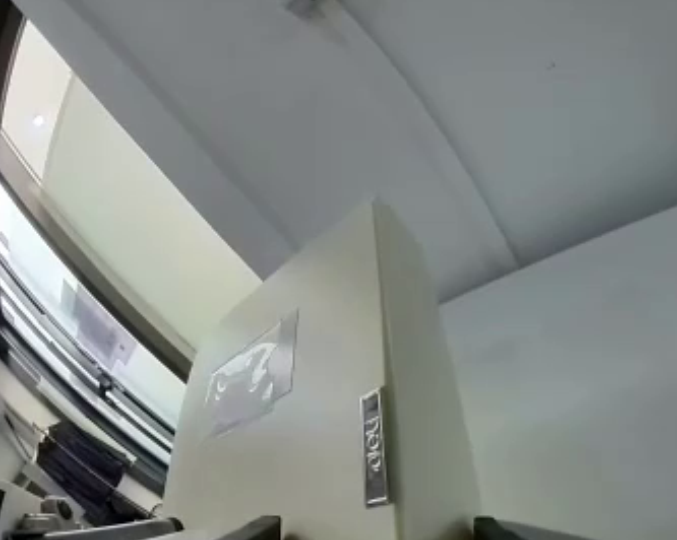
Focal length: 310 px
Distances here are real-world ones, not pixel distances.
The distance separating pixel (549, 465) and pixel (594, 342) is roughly 121 millimetres.
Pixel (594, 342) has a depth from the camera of 207 millimetres.
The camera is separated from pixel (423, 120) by 399 millimetres.
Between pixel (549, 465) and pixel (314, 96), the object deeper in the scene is pixel (314, 96).
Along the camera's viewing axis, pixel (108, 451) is 1880 millimetres out.
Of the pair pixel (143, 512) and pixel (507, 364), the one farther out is pixel (143, 512).
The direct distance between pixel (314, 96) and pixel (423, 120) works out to 152 millimetres.
